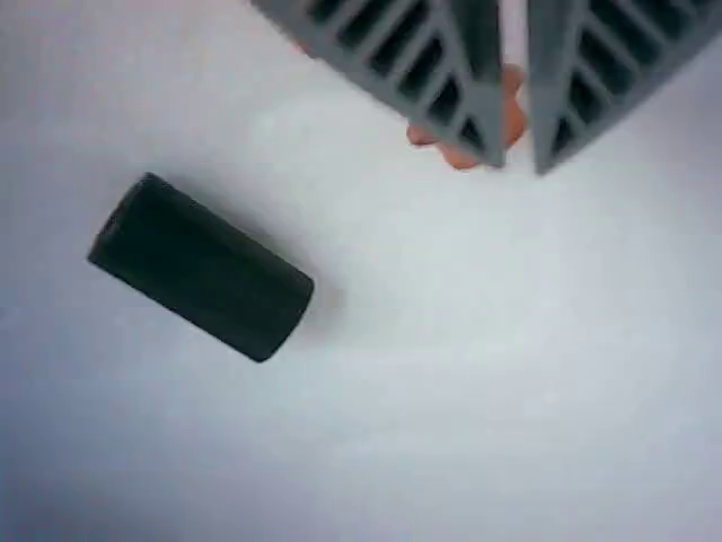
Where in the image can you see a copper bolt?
(452, 146)

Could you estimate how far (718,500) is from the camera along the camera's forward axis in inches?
5.73

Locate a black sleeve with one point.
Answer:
(200,267)
